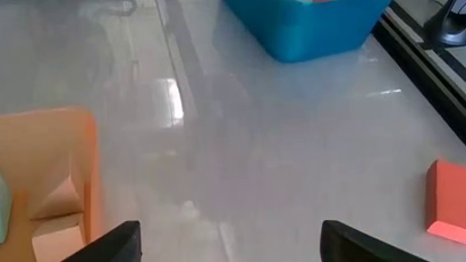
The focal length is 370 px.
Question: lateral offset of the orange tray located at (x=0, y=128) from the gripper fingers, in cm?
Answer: Should be 13.8cm to the left.

